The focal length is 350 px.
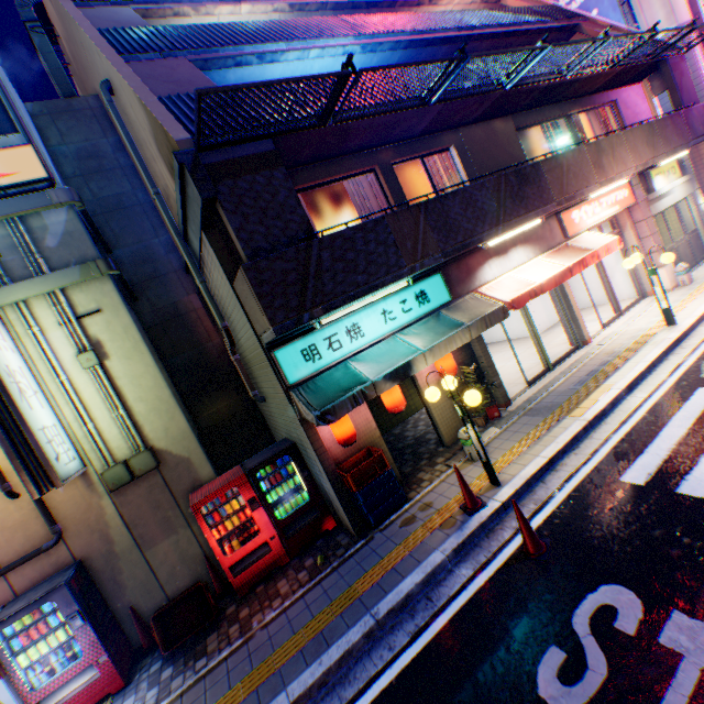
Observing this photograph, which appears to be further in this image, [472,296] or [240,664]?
[472,296]

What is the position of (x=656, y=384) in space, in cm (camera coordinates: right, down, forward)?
(660, 70, 764)

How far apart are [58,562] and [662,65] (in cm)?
2196

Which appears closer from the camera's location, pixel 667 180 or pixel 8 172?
pixel 8 172

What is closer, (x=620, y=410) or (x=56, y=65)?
(x=620, y=410)

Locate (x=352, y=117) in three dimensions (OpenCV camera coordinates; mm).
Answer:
(10, -4318, 6473)

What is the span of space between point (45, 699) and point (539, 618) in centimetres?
756

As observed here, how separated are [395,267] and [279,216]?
88.4 inches

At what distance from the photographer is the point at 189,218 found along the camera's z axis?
6684mm

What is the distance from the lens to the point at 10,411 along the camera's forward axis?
5168mm

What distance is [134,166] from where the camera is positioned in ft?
32.6

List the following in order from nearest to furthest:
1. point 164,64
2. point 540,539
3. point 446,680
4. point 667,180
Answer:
point 446,680, point 540,539, point 164,64, point 667,180

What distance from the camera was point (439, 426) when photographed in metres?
8.78

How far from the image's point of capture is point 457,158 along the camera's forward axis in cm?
936

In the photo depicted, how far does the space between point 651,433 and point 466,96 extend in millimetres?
7806

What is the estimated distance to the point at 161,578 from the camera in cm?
707

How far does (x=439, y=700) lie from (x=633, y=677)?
1.92m

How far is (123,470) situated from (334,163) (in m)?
7.63

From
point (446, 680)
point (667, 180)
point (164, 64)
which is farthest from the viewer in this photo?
point (667, 180)

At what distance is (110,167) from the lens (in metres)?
9.67

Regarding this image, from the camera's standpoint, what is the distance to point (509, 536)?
5.54 meters

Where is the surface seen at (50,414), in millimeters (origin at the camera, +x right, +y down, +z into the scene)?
(-5264, 1084, 6137)

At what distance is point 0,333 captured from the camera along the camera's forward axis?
5.88 m
